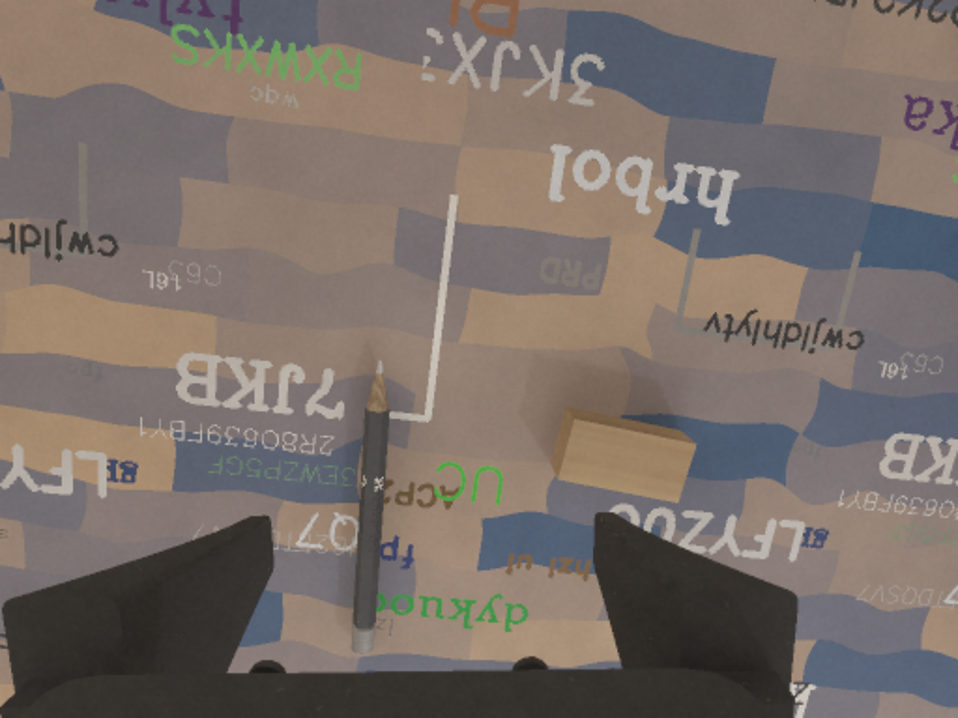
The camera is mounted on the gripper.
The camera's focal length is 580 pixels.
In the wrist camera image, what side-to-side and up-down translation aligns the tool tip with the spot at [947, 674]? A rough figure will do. 23cm right / 13cm down.
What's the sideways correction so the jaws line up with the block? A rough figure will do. 7cm right.
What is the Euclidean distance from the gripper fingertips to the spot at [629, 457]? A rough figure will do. 11cm.
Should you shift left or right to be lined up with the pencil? Left.
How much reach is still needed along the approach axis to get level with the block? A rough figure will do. 8cm.
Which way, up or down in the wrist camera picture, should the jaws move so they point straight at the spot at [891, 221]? Up.
